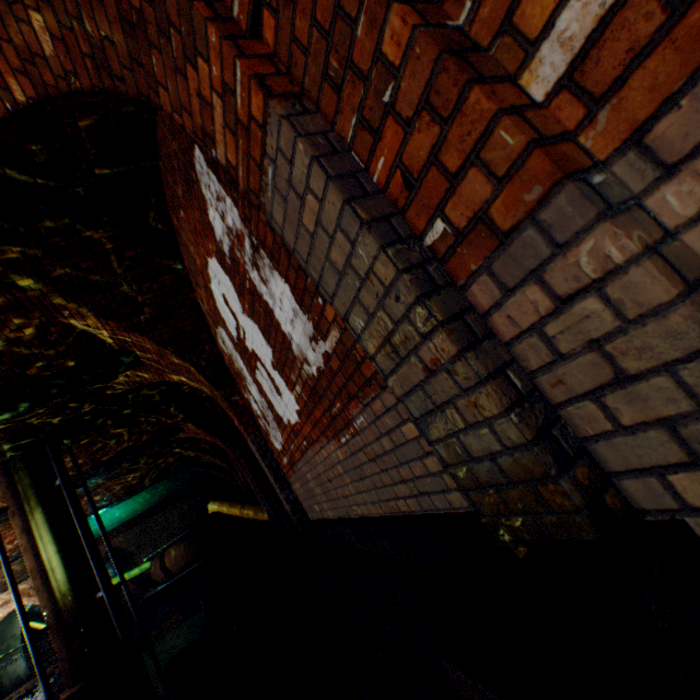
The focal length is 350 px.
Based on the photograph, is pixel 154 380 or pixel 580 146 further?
pixel 154 380

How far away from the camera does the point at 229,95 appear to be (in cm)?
129

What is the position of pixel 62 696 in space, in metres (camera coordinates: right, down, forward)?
(-4.48, 5.41, 5.46)

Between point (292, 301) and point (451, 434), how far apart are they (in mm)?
1442

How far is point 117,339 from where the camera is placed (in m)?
5.18

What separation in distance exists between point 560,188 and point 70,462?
10.8 meters

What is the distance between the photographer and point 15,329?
4.33 meters

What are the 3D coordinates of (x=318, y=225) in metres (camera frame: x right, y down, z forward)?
(-0.11, -0.43, 1.21)

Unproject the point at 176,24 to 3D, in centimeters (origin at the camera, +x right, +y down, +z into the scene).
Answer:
(-65, -123, 132)

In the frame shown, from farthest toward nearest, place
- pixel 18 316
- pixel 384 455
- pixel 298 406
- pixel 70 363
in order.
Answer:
pixel 70 363 > pixel 18 316 > pixel 298 406 > pixel 384 455

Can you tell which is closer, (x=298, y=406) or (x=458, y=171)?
(x=458, y=171)

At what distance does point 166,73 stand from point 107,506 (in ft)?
50.1

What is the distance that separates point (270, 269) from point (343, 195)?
137 centimetres

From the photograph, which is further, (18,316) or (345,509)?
(18,316)

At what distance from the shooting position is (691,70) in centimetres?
57

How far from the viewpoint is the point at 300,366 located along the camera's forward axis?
2654 millimetres

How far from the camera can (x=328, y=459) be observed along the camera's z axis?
10.1 feet

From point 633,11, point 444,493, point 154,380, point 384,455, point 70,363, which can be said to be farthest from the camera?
point 154,380

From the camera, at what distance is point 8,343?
4.40 m

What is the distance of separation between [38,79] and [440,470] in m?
3.14

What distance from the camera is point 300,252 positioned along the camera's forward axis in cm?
141

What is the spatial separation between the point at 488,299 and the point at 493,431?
35cm

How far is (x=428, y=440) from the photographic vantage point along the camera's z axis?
1231 millimetres
